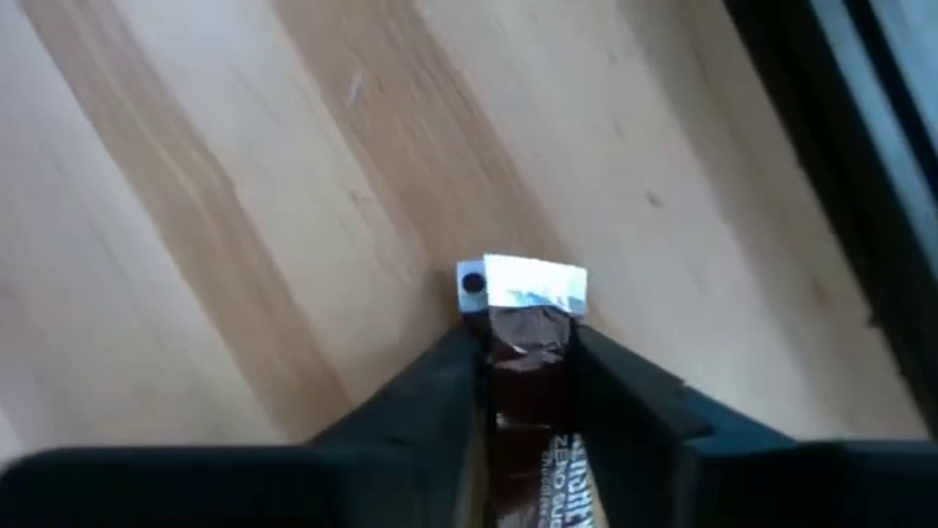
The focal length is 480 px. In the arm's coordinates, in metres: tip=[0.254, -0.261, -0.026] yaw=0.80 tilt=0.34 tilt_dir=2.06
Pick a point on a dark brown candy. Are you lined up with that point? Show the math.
Dark brown candy: pixel (526, 368)
Spot straight below the gripper: (523, 344)
Offset right in the picture ~ -0.005 m
Offset up in the picture ~ 0.001 m
Picture right, in the arm's axes = (cos(yaw), sin(yaw)) = (cos(0.80), sin(0.80)) = (0.697, 0.717)
Picture up, in the arm's axes = (-sin(yaw), cos(yaw)) = (-0.717, 0.697)
Move = offset right * picture right + offset up * picture up = -0.005 * (0.697, 0.717) + 0.001 * (-0.717, 0.697) = (-0.004, -0.003) m
Goal = tip + move = (0.254, -0.261) + (-0.004, -0.003) = (0.250, -0.264) m
Distance to move = sqrt((-0.004)**2 + (-0.003)**2) = 0.005 m
Lined up (within 0.02 m)? 0.005 < 0.02, so yes
